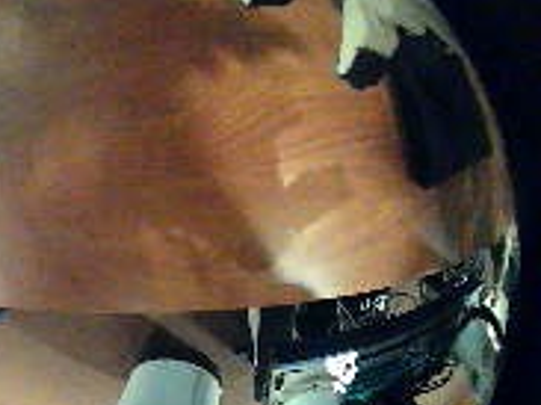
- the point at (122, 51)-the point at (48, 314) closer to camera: The point at (122, 51)
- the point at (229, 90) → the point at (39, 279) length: 26.2 cm
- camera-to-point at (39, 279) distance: 13.1 cm
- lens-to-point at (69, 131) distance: 13.2 cm
